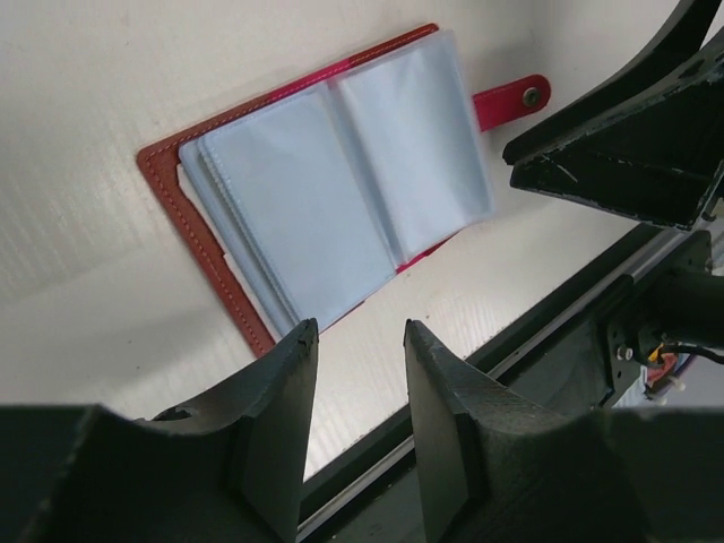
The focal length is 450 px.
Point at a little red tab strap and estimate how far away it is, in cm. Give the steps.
Location: (524, 96)
Endpoints: (507, 84), (518, 117)
Apparent span = sqrt((518 - 507)^2 + (117 - 84)^2) = 35 px
Real span: about 1.9 cm
Distance from the camera = focal length * real span / apparent span = 450 * 1.9 / 35 = 24.4 cm
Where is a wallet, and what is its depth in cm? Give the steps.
Location: (306, 195)
Endpoints: (289, 85), (380, 287)
Apparent span = sqrt((380 - 289)^2 + (287 - 85)^2) = 222 px
Real span: about 9.8 cm
Distance from the camera = focal length * real span / apparent span = 450 * 9.8 / 222 = 19.9 cm
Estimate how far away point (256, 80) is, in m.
0.177
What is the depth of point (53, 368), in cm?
15.2
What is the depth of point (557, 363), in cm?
32.7
